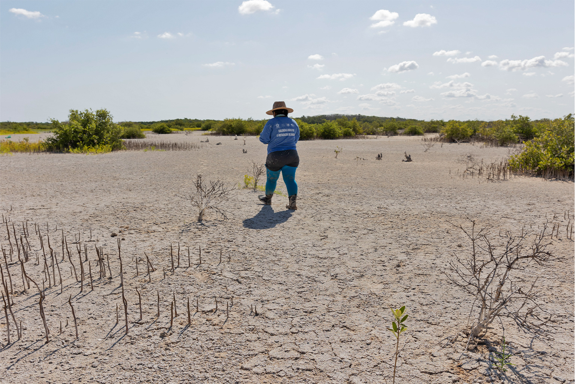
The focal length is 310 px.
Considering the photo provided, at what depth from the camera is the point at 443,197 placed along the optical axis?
22.7 ft

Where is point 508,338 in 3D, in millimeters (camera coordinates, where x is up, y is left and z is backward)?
(-1099, -1670, -2369)

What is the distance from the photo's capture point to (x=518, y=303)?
2.87m

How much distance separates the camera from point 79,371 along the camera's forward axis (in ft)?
6.65

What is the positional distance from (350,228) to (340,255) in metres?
1.10

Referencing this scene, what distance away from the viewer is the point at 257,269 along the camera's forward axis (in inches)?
138

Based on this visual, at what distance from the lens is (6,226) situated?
4.82m

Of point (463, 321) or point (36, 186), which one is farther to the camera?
point (36, 186)

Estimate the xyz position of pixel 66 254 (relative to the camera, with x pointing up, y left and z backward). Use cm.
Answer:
(-76, 272, -386)

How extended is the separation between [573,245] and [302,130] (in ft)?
82.5

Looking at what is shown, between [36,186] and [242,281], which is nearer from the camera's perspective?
[242,281]

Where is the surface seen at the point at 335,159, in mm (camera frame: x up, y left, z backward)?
(1495, -2178, -14336)

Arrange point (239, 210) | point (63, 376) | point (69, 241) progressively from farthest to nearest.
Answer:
point (239, 210), point (69, 241), point (63, 376)

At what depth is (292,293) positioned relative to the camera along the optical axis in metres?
3.01

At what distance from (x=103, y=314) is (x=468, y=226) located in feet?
16.5

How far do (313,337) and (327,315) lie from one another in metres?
0.32

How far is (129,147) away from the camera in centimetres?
1794

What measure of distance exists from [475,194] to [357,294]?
5557 mm

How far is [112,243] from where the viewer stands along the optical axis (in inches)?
164

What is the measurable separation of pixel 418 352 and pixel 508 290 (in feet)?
4.33

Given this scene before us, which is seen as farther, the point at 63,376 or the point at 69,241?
the point at 69,241

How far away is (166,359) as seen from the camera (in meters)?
2.16

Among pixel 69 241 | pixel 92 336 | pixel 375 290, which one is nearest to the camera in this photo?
pixel 92 336
